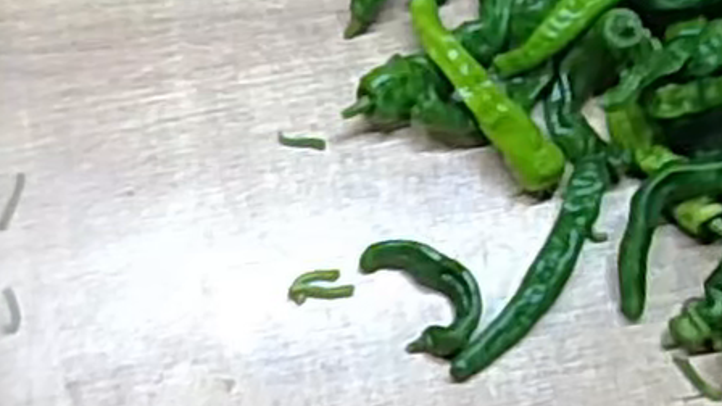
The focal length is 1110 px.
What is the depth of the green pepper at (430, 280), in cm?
56.8
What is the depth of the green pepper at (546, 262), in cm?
57.0
